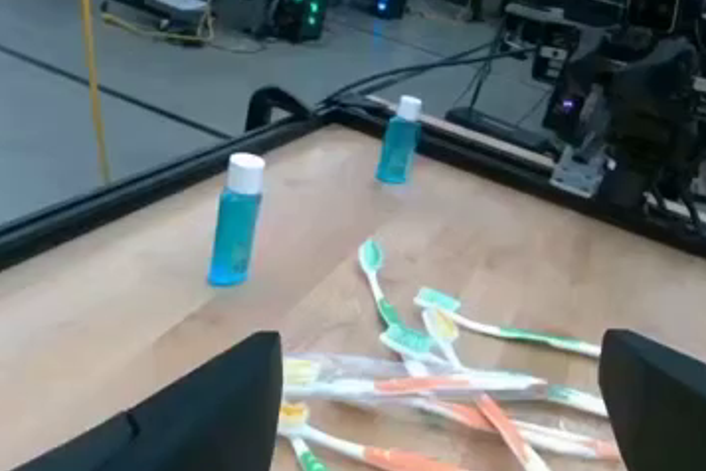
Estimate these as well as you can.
**Question:** From what the wrist cam shows, up or down to be dead-on the toothbrush at [398, 462]?
**Answer:** Down

**Question:** Identify whether the small blue bottle at [244, 185] is left or right of the gripper in the image.
**Answer:** Left

**Question:** What is the distance between the camera and the toothbrush at [398, 462]?
**Answer:** 33.0 cm

